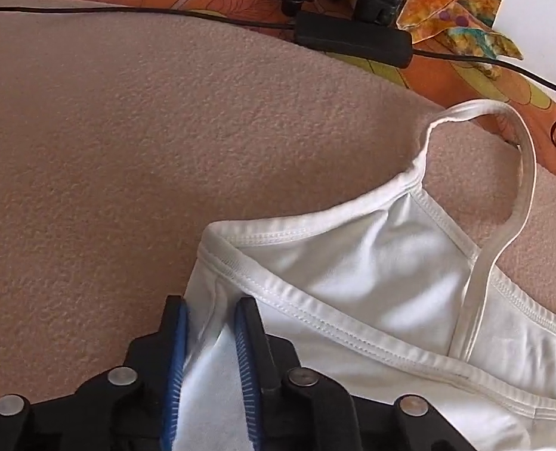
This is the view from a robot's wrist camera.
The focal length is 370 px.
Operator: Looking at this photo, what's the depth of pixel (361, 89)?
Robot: 17.8 centimeters.
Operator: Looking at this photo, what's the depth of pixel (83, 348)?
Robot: 10.9 centimeters.
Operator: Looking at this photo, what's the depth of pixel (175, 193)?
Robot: 13.8 centimeters.
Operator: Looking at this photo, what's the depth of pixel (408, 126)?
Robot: 17.4 centimeters.
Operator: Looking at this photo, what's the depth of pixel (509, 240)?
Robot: 15.1 centimeters.
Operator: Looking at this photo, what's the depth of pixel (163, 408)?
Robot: 6.6 centimeters.
